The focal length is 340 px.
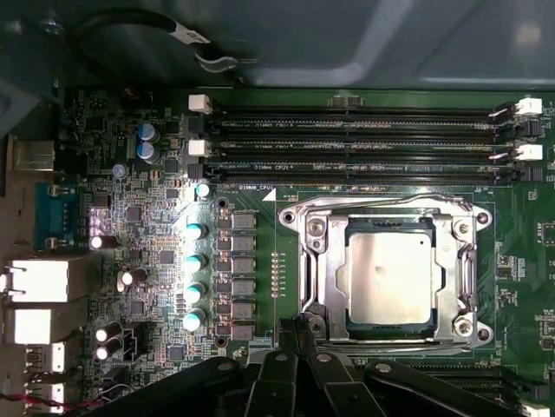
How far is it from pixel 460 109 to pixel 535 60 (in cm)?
3.3

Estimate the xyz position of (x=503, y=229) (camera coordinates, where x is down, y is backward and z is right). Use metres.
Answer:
(0.007, -0.166, 0.111)

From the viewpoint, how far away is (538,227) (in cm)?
16.6

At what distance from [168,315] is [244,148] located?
88 millimetres

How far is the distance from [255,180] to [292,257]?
0.04 m

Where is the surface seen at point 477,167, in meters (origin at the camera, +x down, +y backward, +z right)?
(-0.023, -0.165, 0.097)

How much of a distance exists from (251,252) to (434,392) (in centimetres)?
9.4

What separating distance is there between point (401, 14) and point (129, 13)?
8.9 cm

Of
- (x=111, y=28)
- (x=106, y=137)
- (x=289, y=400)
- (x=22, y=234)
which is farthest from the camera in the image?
(x=106, y=137)

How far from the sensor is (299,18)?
12.0 cm

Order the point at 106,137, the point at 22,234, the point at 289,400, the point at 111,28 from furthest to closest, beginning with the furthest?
1. the point at 106,137
2. the point at 22,234
3. the point at 111,28
4. the point at 289,400

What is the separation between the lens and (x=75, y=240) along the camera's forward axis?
0.17 m

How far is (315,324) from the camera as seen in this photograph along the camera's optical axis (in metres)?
0.16

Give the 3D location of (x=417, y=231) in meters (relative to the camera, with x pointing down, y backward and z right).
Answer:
(0.008, -0.160, 0.066)

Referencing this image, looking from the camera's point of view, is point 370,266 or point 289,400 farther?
point 370,266

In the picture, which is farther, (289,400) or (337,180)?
(337,180)

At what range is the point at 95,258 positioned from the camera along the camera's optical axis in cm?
16.1

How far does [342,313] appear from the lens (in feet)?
0.52

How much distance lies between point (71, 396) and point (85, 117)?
5.16 inches

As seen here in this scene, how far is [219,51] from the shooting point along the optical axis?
0.14 m

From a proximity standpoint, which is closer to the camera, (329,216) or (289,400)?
(289,400)

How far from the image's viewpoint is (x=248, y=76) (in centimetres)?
16.4

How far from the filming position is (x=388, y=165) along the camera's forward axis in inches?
6.50
